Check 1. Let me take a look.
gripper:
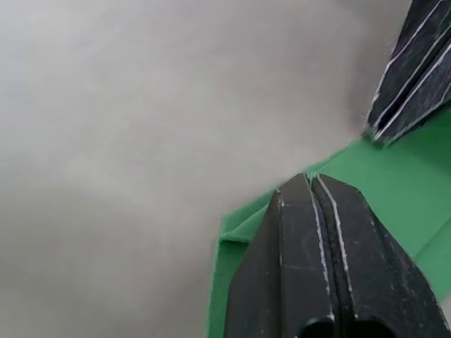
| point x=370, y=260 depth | 2.5 in |
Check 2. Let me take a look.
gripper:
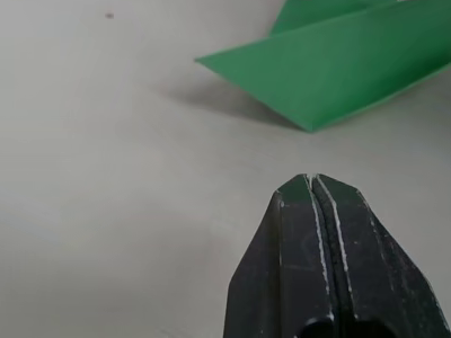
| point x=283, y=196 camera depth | 3.1 in |
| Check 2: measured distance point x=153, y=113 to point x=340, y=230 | 5.7 in |
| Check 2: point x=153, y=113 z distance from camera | 7.9 in |
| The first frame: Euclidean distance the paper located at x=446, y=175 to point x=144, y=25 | 3.7 in |
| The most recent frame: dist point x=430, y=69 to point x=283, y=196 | 7.2 in |
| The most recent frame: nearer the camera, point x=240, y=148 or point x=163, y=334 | point x=163, y=334 |
